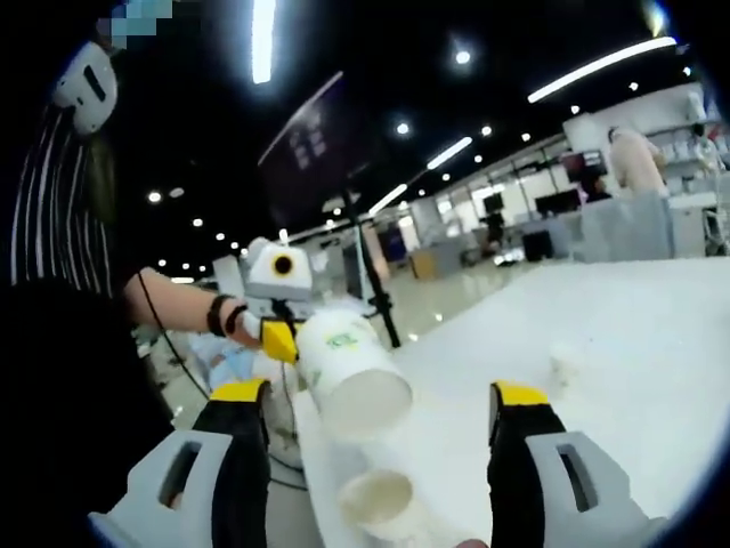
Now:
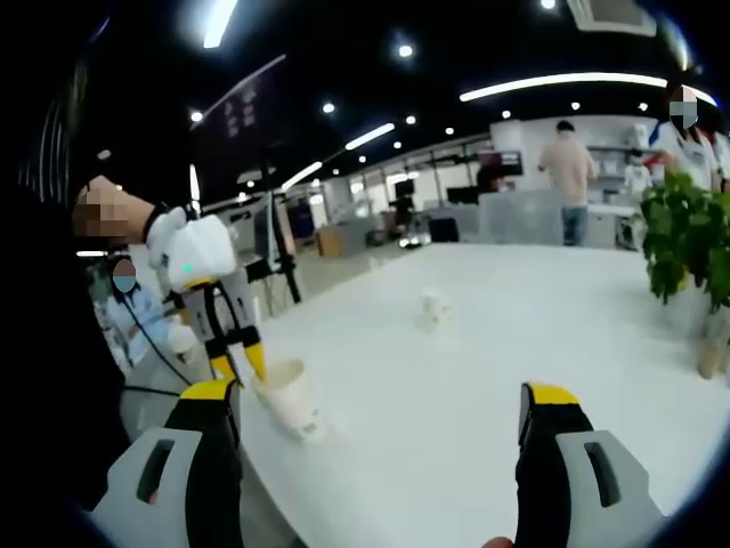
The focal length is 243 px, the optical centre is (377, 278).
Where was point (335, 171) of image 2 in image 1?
[421, 192]
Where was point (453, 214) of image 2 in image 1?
[545, 226]
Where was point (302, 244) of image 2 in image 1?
[396, 267]
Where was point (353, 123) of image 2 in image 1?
[430, 142]
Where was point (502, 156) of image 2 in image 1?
[584, 157]
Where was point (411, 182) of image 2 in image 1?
[498, 196]
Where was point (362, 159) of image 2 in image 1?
[445, 177]
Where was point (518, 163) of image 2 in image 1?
[600, 162]
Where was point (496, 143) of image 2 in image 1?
[573, 142]
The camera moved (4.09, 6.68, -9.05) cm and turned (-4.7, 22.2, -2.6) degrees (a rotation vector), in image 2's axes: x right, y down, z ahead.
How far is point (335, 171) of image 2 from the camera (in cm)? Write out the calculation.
Match in image 1: (421, 192)
Lens distortion: too large to triangulate
Depth by eye ≈ 506.0 cm
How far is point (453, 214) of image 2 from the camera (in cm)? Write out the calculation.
Match in image 1: (545, 226)
Lens distortion: too large to triangulate
Depth by eye ≈ 432.2 cm
